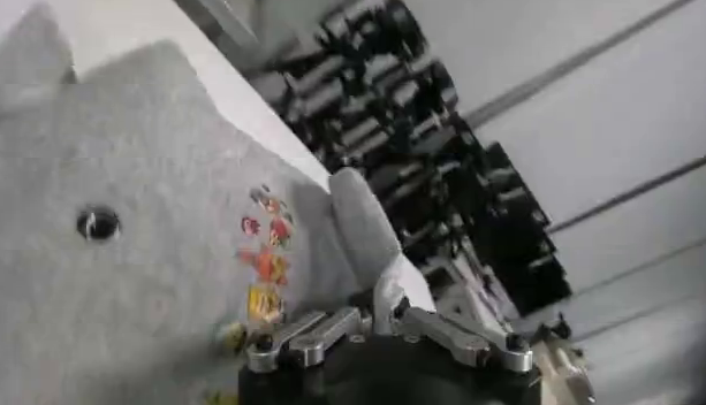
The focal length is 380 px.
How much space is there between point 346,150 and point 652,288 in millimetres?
3159

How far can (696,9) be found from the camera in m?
1.68

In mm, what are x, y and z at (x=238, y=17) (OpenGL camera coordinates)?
(-244, 395, -816)

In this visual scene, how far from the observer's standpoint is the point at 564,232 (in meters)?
2.58

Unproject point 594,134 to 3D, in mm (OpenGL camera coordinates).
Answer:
(1338, 378, -2087)

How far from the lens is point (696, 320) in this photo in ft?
10.81

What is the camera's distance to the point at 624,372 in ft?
11.86

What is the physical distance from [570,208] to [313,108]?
2.17 meters

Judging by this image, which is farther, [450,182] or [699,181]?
[699,181]

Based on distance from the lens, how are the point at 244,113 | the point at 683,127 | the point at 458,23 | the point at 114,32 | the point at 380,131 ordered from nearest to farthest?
the point at 114,32 < the point at 244,113 < the point at 380,131 < the point at 458,23 < the point at 683,127

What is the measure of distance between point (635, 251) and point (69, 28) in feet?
11.56

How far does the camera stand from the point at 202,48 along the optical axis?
434 mm

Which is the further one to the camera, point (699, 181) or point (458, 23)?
point (699, 181)

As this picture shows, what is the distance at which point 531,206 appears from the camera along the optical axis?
1.67m

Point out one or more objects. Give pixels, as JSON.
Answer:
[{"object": "T-shirt", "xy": [135, 280]}]

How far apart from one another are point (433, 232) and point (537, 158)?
3.217 feet

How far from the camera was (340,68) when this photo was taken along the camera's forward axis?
40.87 inches

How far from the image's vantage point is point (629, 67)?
1.83 meters
